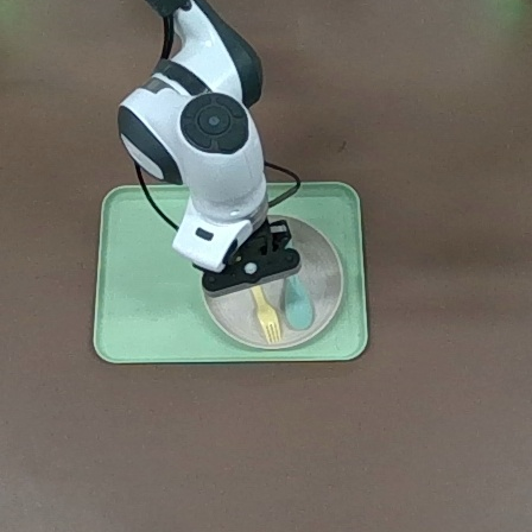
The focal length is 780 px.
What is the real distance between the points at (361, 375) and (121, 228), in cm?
40.8
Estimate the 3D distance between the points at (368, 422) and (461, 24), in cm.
66.5
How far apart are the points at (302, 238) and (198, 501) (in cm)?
39.0
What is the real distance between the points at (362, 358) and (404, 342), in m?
0.07
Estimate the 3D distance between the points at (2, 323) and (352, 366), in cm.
49.8
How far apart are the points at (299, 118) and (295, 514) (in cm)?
58.8
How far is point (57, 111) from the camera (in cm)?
123.8
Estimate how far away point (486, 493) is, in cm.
102.2
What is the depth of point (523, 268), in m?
1.13
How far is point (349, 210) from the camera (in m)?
1.16
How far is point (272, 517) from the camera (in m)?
1.01
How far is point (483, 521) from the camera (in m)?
1.01
